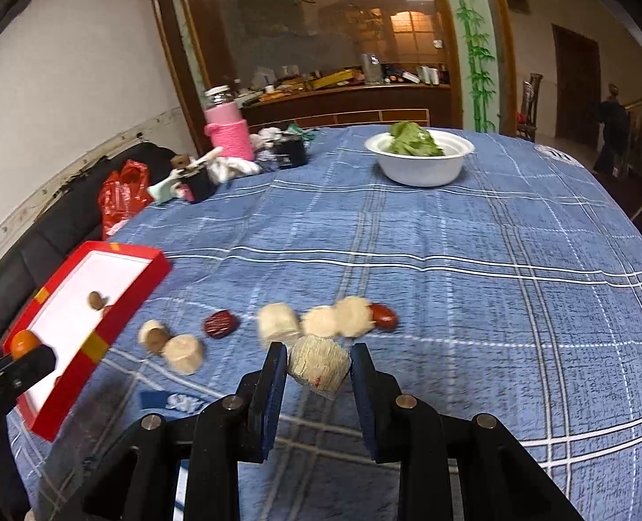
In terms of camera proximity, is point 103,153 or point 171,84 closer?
point 103,153

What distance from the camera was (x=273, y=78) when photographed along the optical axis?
48.42 inches

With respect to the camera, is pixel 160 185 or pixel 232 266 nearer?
pixel 232 266

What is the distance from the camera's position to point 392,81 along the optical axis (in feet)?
3.27

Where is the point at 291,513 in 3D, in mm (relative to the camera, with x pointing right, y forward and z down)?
(-15, 96, 130)

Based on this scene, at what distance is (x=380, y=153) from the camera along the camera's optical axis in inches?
12.44

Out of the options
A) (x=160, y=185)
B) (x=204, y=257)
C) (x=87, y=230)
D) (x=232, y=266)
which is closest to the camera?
(x=232, y=266)

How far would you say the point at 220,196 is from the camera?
1.421 feet

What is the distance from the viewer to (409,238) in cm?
25.7

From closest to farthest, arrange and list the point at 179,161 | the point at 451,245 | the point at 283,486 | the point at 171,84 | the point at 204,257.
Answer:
the point at 283,486, the point at 451,245, the point at 204,257, the point at 179,161, the point at 171,84

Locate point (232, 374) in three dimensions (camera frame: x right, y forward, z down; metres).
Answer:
(-0.062, 0.173, 0.080)

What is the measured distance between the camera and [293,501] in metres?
0.10

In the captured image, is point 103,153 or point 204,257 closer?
point 204,257

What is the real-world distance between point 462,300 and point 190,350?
0.679 feet

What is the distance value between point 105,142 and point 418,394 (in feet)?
5.92

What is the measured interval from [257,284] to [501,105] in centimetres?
131.8

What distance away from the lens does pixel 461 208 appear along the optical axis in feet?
0.94

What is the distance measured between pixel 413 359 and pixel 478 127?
1.32 meters

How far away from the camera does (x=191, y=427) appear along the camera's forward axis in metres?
0.07

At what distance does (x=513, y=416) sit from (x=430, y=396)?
0.06 meters

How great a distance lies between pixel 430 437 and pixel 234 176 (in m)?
0.49

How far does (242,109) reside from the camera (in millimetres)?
1215

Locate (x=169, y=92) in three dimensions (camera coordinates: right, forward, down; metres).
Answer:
(-1.040, 1.440, -1.200)
